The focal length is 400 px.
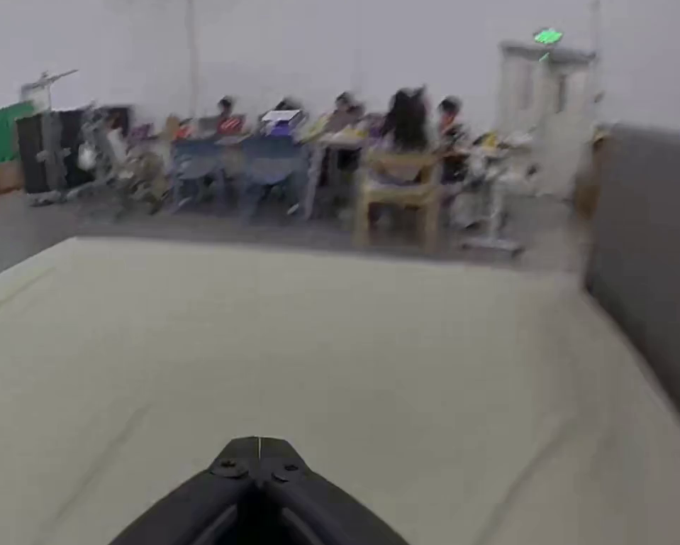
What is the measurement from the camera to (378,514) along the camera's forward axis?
1.543ft

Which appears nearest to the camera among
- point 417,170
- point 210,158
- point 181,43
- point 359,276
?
point 359,276

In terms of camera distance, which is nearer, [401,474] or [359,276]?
[401,474]

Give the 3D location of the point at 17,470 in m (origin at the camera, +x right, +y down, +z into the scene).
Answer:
(-0.468, 0.305, 0.421)

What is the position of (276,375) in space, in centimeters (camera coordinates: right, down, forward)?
(-11.6, 19.3, 73.7)

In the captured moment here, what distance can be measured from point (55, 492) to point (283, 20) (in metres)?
6.30

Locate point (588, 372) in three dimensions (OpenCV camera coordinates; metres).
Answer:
(0.547, 0.208, 0.767)

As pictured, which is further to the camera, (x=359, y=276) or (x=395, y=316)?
(x=359, y=276)

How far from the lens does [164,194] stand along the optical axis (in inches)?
172.60

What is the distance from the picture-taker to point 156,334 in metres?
0.83

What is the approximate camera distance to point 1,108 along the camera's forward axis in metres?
5.88

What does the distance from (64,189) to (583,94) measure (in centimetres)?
770.8

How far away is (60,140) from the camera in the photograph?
14.043ft

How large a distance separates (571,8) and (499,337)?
6.39 metres

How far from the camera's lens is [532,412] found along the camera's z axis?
660 mm

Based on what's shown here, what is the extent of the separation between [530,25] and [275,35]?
380.7 centimetres

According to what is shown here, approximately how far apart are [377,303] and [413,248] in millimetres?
2176

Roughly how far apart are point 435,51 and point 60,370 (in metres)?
5.99

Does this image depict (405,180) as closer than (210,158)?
Yes

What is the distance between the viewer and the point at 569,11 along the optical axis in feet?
15.39

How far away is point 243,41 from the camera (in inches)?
212.26

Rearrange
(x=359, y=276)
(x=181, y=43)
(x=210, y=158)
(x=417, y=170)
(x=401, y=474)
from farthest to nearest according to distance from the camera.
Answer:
(x=181, y=43) > (x=210, y=158) > (x=417, y=170) > (x=359, y=276) > (x=401, y=474)

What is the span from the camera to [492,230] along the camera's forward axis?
3110mm
